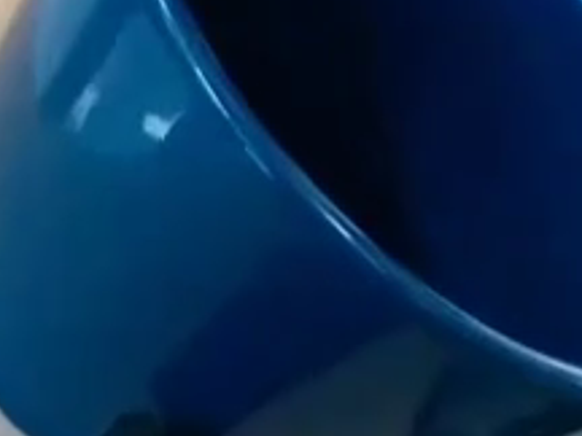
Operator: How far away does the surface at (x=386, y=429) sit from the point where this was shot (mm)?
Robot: Its depth is about 102 mm.
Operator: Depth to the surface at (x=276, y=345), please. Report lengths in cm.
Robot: It's about 9.4 cm away.
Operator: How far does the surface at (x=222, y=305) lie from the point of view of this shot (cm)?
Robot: Estimated at 9.3 cm.
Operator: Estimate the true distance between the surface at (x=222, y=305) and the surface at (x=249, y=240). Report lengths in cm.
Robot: I get 0.9 cm.
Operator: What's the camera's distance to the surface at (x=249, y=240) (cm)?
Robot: 8.8 cm, roughly.
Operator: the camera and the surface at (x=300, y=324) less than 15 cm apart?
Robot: yes
